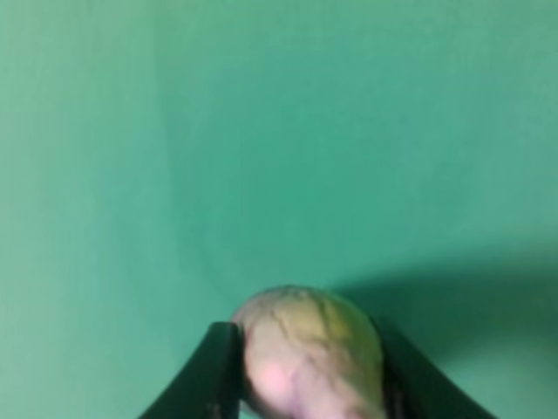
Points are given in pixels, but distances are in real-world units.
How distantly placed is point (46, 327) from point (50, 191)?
0.259 ft

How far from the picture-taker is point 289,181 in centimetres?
20.9

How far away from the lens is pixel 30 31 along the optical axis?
0.227 m

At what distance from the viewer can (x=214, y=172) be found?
0.219 m

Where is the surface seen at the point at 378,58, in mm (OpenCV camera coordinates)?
(35, -53, 183)

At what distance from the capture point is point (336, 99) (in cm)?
19.2

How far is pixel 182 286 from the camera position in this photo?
0.244 m

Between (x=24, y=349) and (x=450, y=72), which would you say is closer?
(x=450, y=72)

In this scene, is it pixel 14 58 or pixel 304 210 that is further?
pixel 14 58

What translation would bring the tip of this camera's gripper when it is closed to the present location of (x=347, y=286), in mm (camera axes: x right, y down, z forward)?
(24, -1, 96)

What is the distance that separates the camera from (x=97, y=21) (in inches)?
8.46

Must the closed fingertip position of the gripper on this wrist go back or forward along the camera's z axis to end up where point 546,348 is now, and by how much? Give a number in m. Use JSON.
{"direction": "back", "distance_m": 0.022}

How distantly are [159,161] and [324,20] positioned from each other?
3.59 inches

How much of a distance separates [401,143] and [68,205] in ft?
0.518

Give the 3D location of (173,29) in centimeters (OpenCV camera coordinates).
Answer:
(-4.0, -7.1, 20.5)

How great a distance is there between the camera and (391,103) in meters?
0.186

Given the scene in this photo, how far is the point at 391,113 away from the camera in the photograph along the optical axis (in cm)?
18.7

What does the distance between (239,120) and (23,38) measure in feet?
0.343

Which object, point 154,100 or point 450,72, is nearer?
point 450,72

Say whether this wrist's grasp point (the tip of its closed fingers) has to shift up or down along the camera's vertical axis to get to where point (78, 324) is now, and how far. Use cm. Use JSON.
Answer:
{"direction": "down", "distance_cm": 2.6}

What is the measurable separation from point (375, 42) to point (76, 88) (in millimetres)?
129

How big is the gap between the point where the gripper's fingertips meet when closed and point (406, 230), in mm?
94

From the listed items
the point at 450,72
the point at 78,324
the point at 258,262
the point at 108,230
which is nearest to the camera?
the point at 450,72

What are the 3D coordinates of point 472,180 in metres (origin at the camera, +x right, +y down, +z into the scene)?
(0.068, -0.012, 0.185)

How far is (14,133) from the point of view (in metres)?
0.249

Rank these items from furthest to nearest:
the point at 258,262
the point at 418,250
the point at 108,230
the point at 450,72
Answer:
the point at 108,230, the point at 258,262, the point at 418,250, the point at 450,72

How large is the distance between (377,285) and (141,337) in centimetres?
12.4
